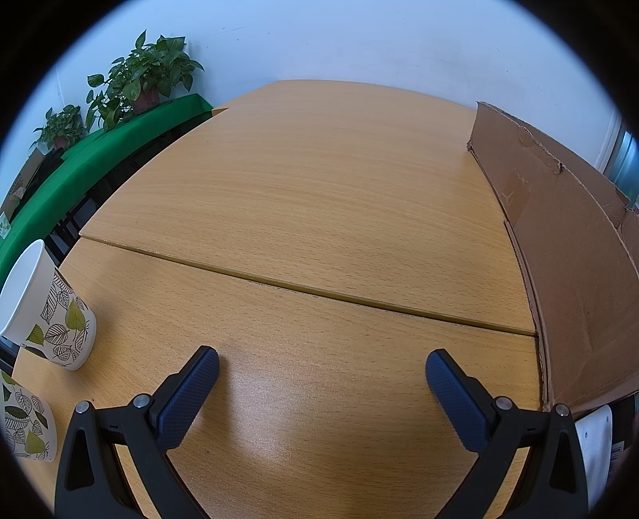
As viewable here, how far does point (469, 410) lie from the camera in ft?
0.208

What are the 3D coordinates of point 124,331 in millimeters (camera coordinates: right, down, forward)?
(-120, 33, 113)

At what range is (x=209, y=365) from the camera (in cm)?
9.4

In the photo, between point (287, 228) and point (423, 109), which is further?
point (423, 109)

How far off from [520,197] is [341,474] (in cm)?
22.7

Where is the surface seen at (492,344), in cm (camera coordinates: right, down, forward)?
(9.5, 3.7, 10.9)

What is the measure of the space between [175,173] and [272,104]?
0.266 meters

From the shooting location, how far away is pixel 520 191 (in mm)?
145

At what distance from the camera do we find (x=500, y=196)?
185 mm

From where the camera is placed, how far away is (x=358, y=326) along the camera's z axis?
11.8 centimetres

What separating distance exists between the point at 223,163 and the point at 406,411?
25.9 cm

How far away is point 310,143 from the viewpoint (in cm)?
24.2

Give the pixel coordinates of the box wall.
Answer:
(575, 255)

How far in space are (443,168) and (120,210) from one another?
0.342 m

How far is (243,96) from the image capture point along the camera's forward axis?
0.449 meters

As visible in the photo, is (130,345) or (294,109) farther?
(294,109)

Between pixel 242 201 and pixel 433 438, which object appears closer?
pixel 433 438

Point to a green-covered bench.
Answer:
(100, 159)

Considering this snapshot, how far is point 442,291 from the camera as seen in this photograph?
12.9 centimetres
